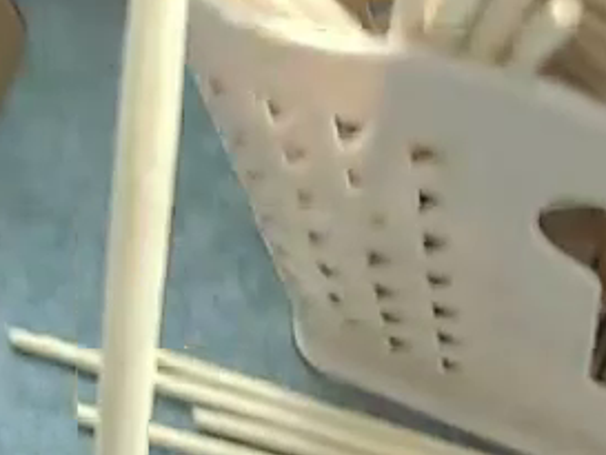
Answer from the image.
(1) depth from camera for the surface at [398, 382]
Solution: 30.3 cm
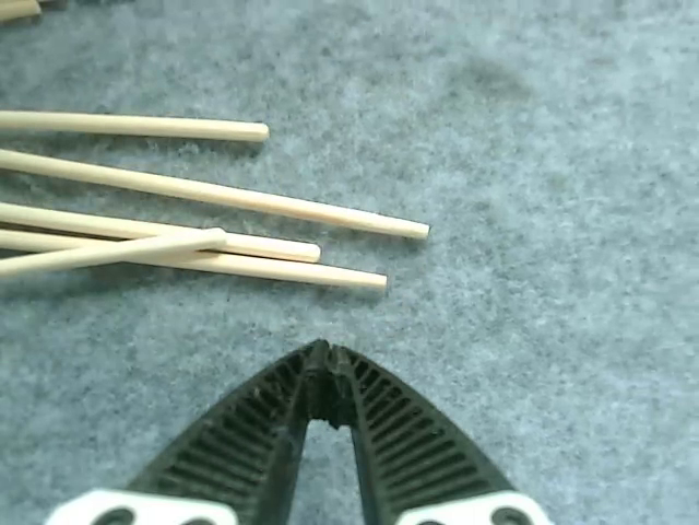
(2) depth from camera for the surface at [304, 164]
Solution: 15.9 cm
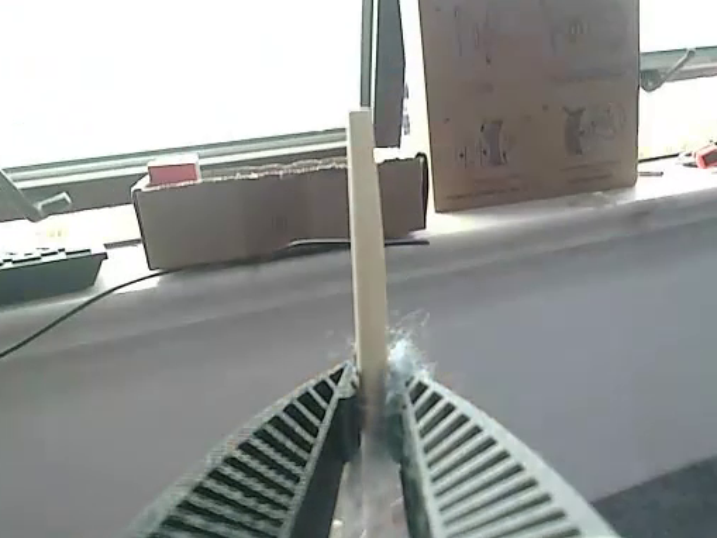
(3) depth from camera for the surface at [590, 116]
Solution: 51.5 cm
